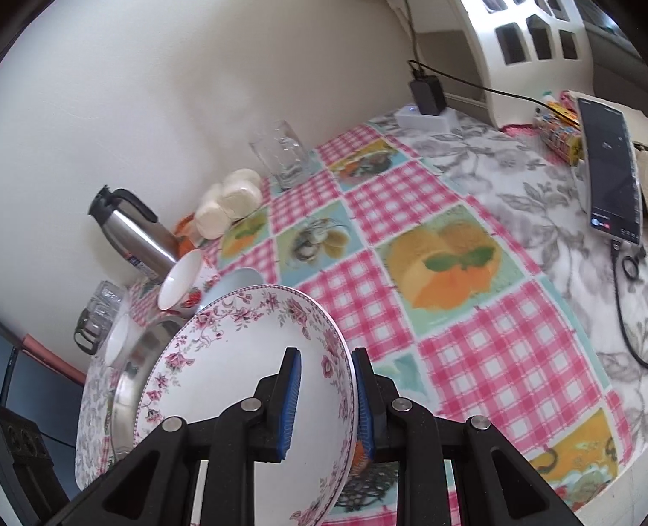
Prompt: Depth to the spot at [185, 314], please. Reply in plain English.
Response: 13.4 inches or so.

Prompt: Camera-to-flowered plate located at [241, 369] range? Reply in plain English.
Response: Depth: 6.8 inches.

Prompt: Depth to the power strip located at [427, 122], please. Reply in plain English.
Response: The camera is 15.1 inches from the power strip located at [427, 122].

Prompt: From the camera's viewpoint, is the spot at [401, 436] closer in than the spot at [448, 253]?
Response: yes

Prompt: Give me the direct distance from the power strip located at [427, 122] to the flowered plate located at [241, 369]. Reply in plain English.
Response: Close to 17.9 inches.

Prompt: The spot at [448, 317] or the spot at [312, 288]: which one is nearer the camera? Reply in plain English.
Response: the spot at [448, 317]

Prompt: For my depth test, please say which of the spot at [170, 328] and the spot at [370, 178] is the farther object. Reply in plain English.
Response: The spot at [370, 178] sits farther back.

